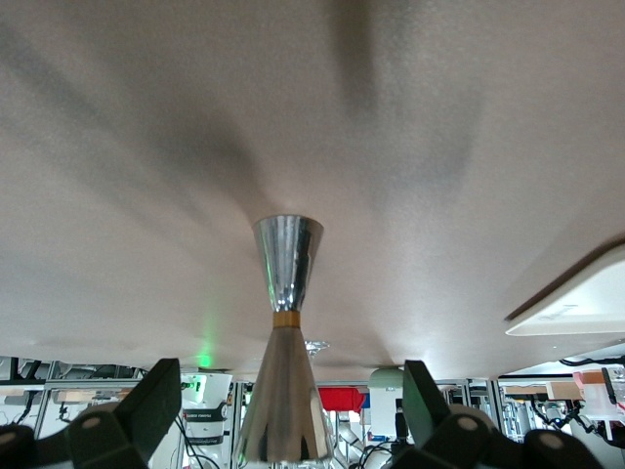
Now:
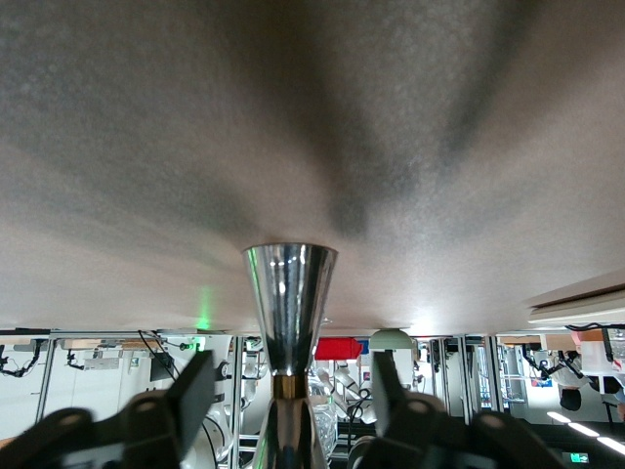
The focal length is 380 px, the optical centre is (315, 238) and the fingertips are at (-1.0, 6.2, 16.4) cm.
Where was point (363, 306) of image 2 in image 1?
[356, 316]
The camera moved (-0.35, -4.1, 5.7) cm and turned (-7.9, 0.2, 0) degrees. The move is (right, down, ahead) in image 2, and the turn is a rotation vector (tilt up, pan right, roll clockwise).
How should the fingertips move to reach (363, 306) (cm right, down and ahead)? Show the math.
In image 1: (356, 316)
Lens distortion: small
Corrected for the turn = (356, 316) rotated by (7.9, -0.2, 0) degrees = (354, 263)
Disparity in y = 263 - 306 = -43 px
Pixels from centre = 263 - 238 = 25 px
Depth = (focal length * move down - pixels from centre * move ahead) / disparity = (380 * (-4.1) - 25 * 5.7) / (-43) = (-1558 - 142.5) / (-43) = -1700.5 / (-43) = 39.5 cm
Right of the camera = (x - centre x) * depth / focal length = (363 - 315) * 39.5 / 380 = 5.0 cm
Down from the camera = (y - centre y) * depth / focal length = (306 - 238) * 39.5 / 380 = 7.1 cm
From the fingertips = (right, down, depth) - fingertips = (5.0, 7.1, 39.5) - (-1.0, 6.2, 16.4) = (6.0, 0.9, 23.1) cm
Between the fingers? no
